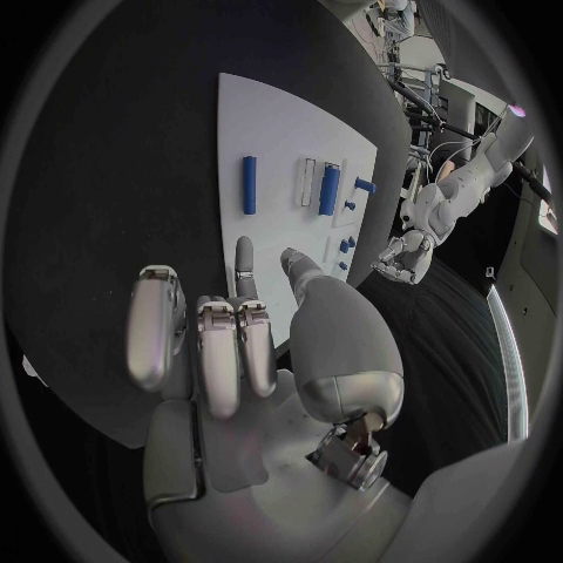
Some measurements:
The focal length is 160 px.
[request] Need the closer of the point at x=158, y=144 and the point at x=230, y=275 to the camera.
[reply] Should be the point at x=158, y=144.
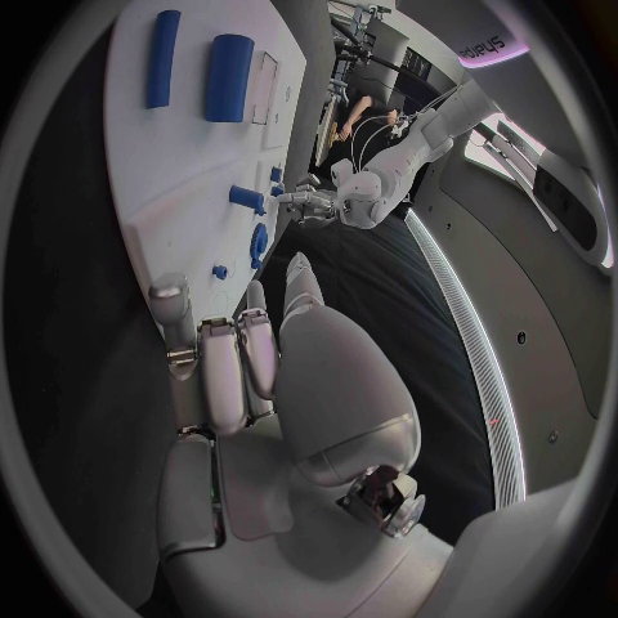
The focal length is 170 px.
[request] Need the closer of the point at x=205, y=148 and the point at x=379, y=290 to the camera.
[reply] Should be the point at x=205, y=148.
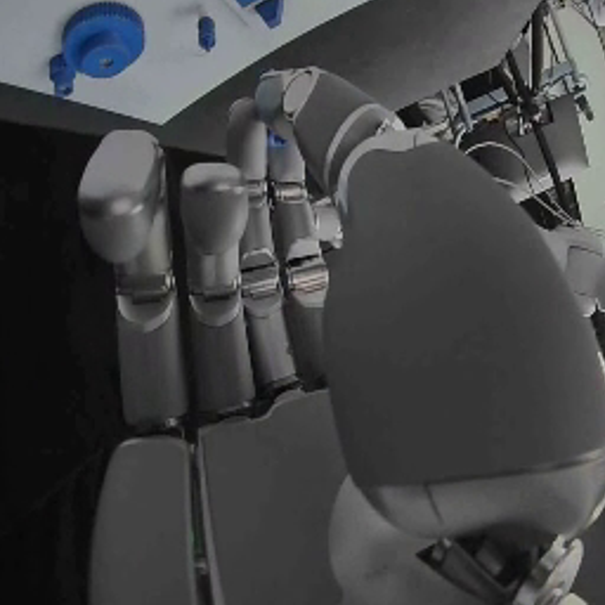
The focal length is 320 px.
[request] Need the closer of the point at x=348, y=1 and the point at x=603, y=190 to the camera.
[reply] Should be the point at x=348, y=1.
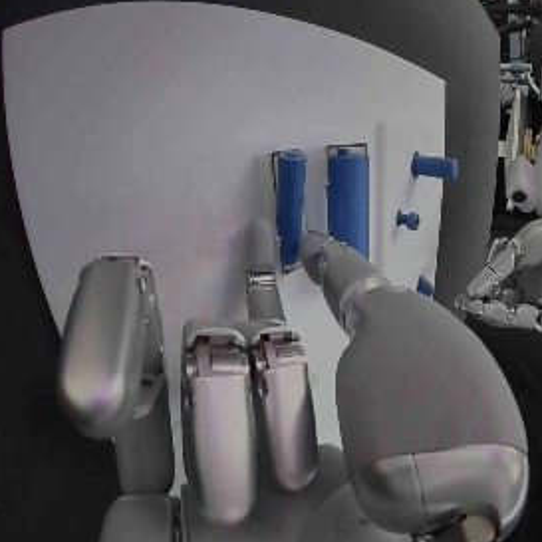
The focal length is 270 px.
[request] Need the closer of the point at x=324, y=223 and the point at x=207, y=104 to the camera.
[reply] Should be the point at x=207, y=104.
